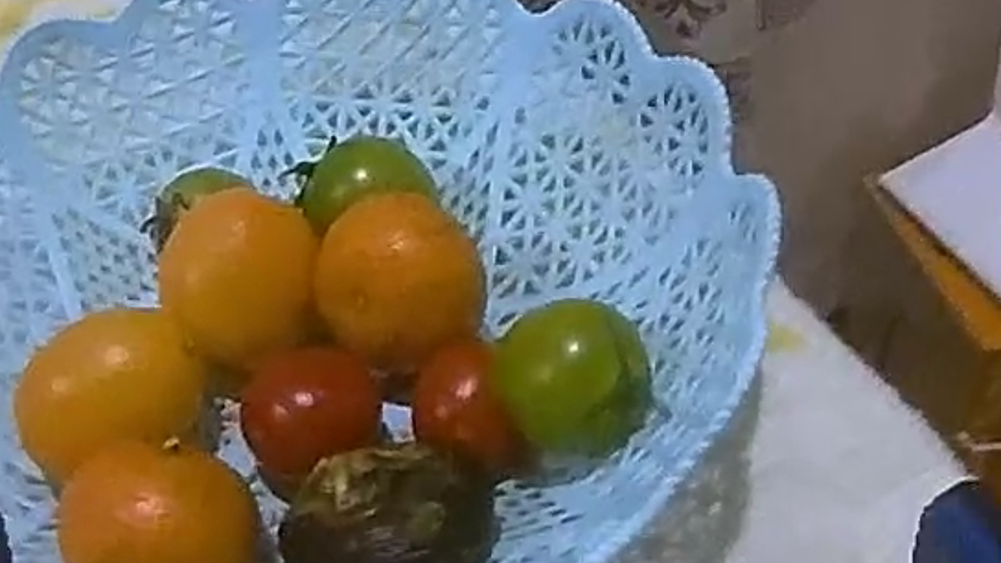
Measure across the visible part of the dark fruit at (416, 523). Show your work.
Real size ≈ 4.0 cm
Edges: (282, 557), (492, 504)
Size in the image = √((492 − 282)² + (557 − 504)²) = 217 px
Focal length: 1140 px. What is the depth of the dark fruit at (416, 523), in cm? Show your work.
Distance = focal length × real size ÷ size in the image = 1140 × 4.0 ÷ 217 = 21.0 cm
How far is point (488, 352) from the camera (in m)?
0.228
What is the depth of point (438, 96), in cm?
29.9
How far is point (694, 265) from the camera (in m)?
0.228
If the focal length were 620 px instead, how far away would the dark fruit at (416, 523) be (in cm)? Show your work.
Distance = focal length × real size ÷ size in the image = 620 × 4.0 ÷ 217 = 11.4 cm
